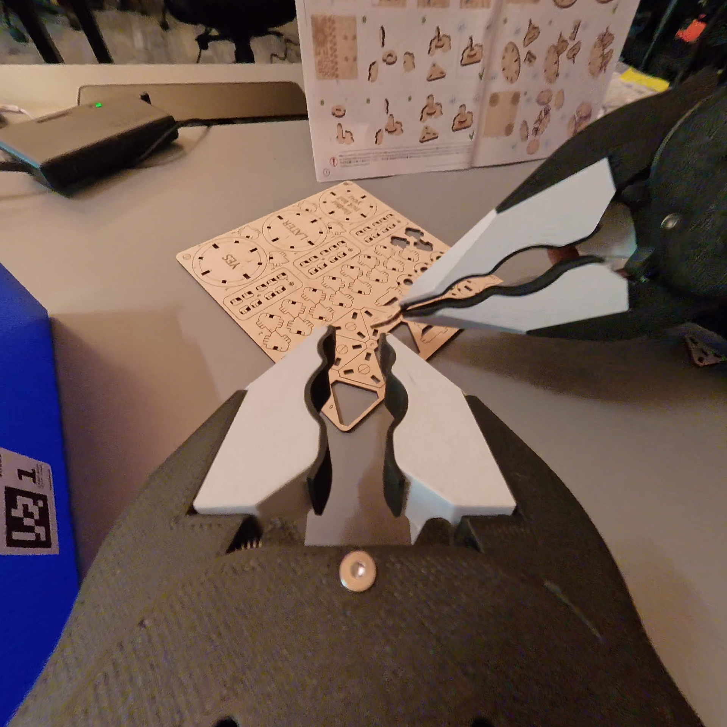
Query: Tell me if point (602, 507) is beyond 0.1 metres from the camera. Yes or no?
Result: Yes
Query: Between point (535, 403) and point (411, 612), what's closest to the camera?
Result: Point (411, 612)
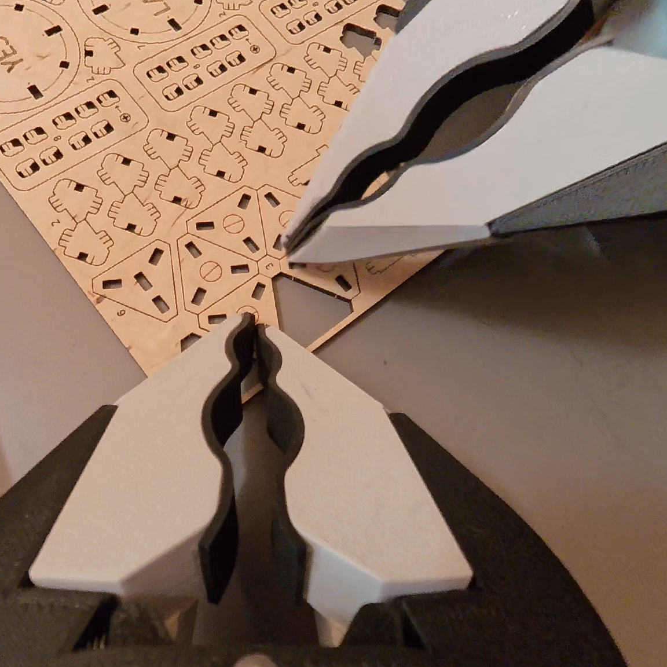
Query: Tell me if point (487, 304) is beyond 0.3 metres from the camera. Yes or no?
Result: No
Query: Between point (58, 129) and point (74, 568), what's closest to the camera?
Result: Point (74, 568)
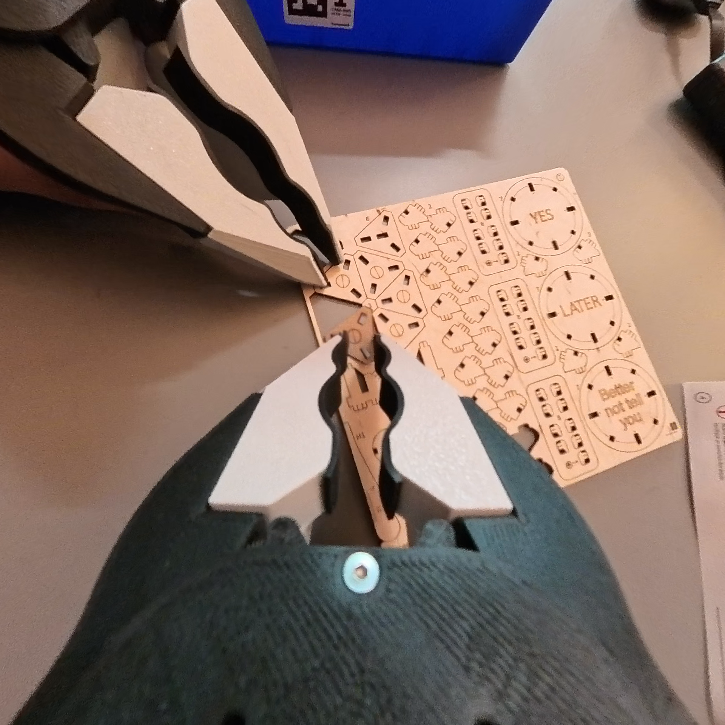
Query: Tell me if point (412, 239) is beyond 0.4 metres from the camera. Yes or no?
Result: No
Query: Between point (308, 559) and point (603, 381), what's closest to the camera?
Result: Point (308, 559)
